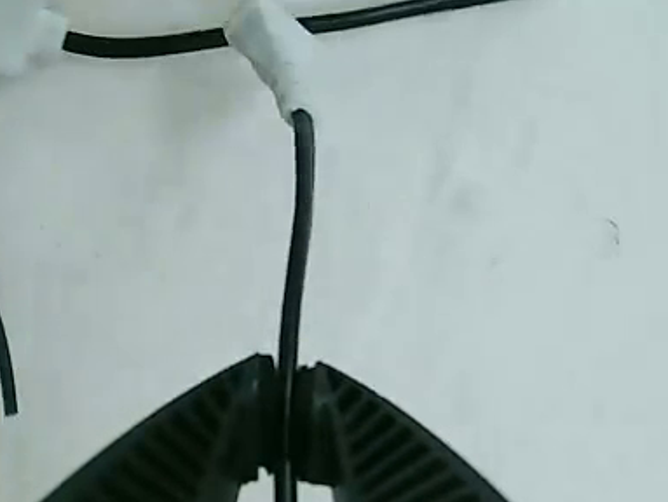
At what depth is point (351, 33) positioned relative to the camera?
0.220 meters

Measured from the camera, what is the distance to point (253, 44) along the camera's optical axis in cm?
20.4

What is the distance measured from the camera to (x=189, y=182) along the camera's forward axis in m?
0.225

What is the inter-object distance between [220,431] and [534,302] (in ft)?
0.506

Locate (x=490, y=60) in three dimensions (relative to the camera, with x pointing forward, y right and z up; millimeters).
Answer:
(226, 44, 54)

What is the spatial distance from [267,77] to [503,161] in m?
0.074

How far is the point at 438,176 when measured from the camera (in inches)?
9.12

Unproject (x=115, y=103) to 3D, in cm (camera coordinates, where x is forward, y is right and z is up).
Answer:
(21.8, -6.0, 4.0)

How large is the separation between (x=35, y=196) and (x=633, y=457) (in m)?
0.204

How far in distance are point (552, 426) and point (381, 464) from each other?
0.531 feet

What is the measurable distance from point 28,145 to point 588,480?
0.664 feet

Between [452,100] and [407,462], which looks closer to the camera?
[407,462]

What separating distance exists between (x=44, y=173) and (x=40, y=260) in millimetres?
25

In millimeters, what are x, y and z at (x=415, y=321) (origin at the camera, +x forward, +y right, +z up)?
(241, 25, -22)

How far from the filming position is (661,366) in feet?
0.826

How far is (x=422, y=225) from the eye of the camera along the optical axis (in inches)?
9.23

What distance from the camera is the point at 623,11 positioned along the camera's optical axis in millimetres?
227

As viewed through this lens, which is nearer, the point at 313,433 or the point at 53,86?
the point at 313,433

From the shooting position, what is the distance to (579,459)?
10.10 inches

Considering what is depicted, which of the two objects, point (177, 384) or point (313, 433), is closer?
point (313, 433)

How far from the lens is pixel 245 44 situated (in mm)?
208
